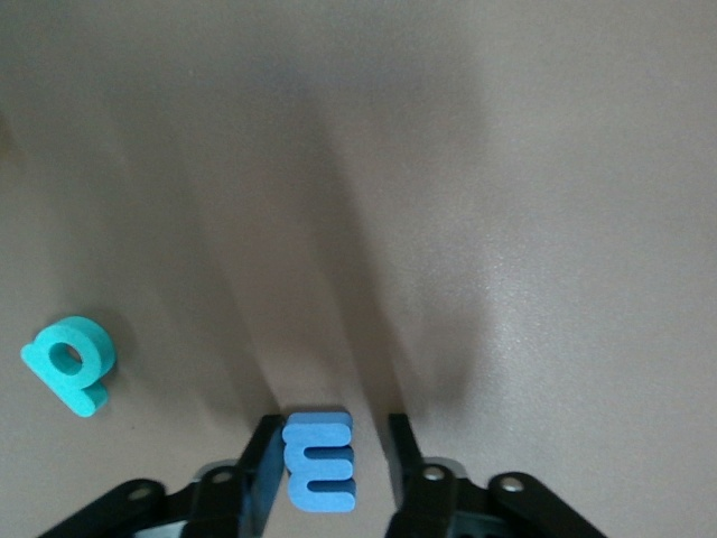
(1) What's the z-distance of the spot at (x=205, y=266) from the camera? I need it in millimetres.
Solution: The spot at (x=205, y=266) sits about 143 mm away.
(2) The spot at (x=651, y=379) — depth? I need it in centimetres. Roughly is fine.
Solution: 14 cm from the camera.
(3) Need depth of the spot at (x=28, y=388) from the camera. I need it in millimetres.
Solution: 158 mm from the camera.
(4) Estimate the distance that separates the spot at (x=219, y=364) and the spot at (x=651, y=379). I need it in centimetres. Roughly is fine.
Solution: Roughly 15 cm in a straight line.
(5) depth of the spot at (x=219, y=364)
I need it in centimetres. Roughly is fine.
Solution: Approximately 15 cm.
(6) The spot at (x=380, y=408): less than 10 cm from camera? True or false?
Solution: False
